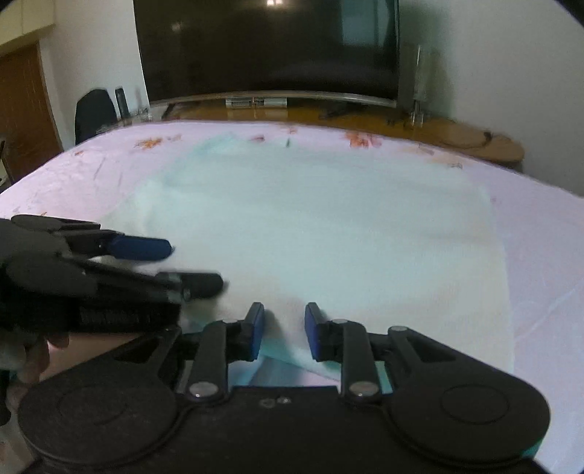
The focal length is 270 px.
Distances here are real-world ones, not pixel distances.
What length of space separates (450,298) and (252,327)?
12.8cm

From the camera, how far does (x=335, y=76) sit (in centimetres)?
73.6

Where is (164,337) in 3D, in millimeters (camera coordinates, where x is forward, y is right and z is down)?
(81, -39, 29)

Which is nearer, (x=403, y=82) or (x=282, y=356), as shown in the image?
(x=282, y=356)

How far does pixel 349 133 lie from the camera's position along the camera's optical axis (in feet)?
1.34

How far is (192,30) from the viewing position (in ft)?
2.60

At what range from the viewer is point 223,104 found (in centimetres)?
100.7

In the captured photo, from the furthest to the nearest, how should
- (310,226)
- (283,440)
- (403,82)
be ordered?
(403,82), (310,226), (283,440)

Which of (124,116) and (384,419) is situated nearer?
(384,419)

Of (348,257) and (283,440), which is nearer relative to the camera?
(283,440)

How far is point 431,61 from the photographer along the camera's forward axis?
650mm

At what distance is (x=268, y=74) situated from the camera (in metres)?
0.82

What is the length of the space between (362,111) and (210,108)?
0.64m

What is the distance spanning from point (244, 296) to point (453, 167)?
31.6 cm

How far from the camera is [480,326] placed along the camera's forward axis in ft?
0.43

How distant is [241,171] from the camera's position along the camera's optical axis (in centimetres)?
30.4

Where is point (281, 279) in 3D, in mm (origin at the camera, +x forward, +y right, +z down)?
(176, -2, 19)

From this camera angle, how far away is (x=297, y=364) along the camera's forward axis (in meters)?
0.13

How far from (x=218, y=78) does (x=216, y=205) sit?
3.059 ft

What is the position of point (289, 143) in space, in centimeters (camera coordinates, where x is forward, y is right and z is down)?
(37.5, 0.6, -15.3)

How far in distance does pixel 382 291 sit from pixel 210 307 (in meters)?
0.11

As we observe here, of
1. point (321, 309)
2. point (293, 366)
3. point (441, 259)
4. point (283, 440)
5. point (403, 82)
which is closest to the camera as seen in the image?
point (283, 440)

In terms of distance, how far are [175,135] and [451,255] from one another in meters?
0.50
